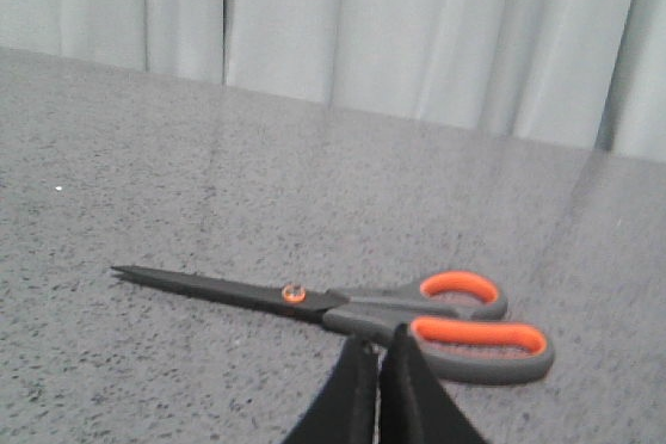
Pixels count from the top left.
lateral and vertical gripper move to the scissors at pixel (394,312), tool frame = Right: 0.007 metres, down: 0.064 metres.
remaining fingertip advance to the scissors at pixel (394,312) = 0.135 metres.
